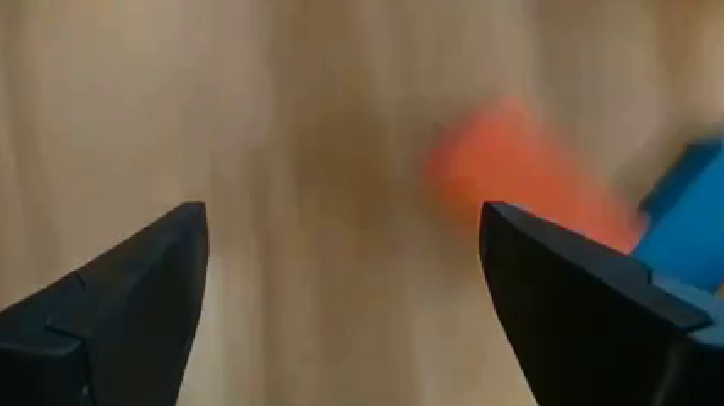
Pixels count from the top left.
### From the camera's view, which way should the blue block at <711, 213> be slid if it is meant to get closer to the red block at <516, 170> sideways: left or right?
left

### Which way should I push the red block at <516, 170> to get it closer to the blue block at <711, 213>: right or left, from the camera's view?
right

